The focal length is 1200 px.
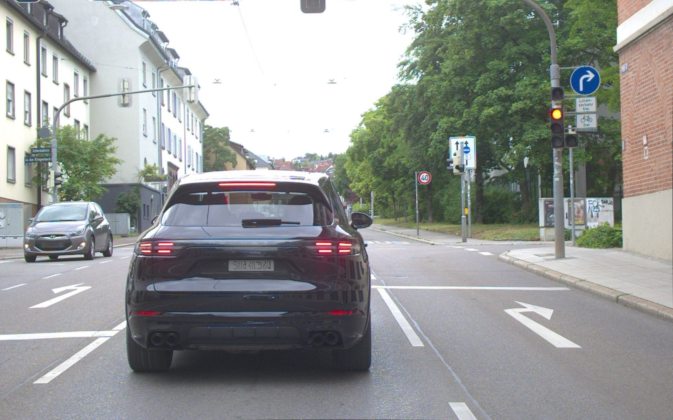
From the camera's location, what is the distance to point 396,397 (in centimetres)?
885

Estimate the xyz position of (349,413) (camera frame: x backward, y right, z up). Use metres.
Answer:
(-8.25, 0.11, -1.42)

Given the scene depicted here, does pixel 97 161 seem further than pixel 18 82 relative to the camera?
Yes

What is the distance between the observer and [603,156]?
4845 centimetres

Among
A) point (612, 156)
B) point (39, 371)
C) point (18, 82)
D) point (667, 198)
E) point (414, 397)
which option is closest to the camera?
point (414, 397)

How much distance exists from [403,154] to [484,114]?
21761mm

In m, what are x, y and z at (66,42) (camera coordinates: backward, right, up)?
(-63.27, -14.11, 8.55)

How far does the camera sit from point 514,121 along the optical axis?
46.5 m

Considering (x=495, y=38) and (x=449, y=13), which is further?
(x=449, y=13)

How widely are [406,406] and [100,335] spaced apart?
5.06 meters

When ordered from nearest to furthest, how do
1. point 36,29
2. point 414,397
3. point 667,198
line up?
point 414,397 < point 667,198 < point 36,29

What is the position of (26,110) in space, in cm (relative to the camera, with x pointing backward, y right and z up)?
(-5490, -1407, 433)

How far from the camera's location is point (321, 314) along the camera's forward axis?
8.96 m

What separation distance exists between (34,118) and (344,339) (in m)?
49.6

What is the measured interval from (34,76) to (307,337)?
164 feet

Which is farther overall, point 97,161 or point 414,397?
point 97,161

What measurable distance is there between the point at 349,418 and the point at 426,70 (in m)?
50.6

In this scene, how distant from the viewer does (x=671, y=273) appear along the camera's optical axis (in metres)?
19.8

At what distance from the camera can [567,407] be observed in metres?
8.46

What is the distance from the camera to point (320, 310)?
8.98m

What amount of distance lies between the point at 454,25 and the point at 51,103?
2042cm

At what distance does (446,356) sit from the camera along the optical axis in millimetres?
11021

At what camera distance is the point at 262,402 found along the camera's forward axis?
28.2ft
